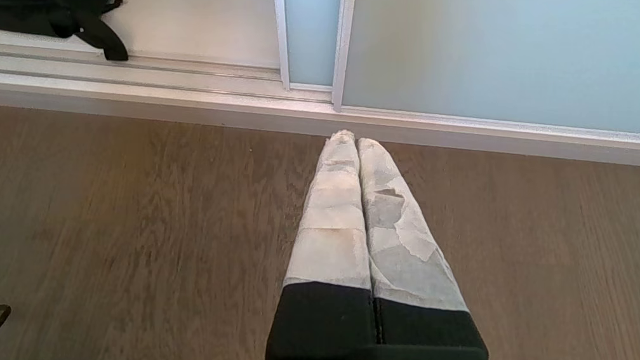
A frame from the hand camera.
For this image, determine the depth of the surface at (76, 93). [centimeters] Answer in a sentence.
Its depth is about 78.2 centimetres.
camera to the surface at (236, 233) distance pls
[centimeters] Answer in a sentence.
It's roughly 74.8 centimetres from the lens.
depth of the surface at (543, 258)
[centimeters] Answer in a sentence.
I'd say 76.6 centimetres.
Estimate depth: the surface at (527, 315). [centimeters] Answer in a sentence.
I'd estimate 72.1 centimetres.
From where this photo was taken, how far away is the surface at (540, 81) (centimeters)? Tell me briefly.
Around 66.1 centimetres.
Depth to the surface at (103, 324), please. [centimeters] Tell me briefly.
Approximately 67.2 centimetres.
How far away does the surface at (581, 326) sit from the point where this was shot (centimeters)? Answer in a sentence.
It's about 72.0 centimetres away.
